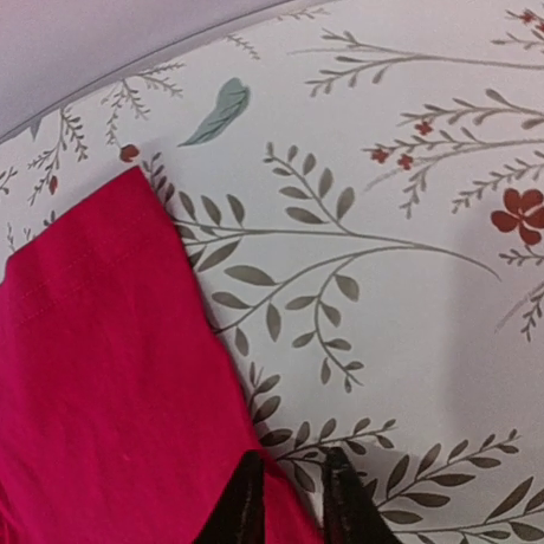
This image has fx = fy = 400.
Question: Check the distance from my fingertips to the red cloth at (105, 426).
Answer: The fingertips are 2.6in from the red cloth at (105, 426).

